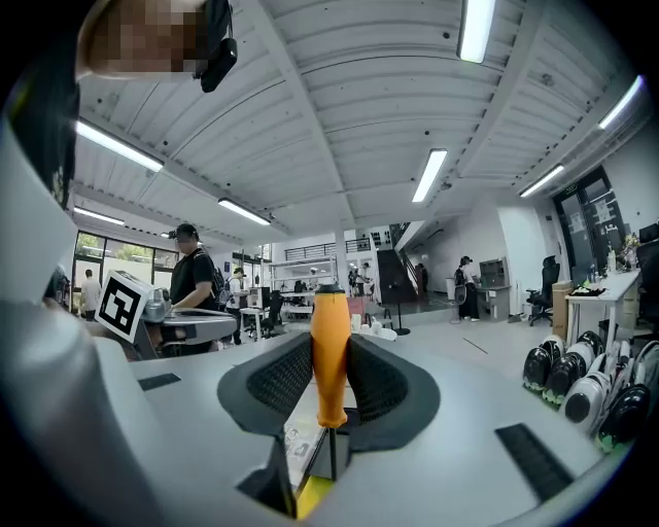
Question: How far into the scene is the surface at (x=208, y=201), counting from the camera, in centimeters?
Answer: 254.2 cm

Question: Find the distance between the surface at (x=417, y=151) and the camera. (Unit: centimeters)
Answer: 177.8 cm

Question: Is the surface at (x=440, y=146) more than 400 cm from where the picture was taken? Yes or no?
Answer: no

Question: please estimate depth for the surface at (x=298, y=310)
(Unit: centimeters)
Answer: 374.9 cm

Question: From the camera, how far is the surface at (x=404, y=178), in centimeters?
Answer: 240.8 cm

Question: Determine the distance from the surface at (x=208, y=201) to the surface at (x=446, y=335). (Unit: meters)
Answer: 5.237 m

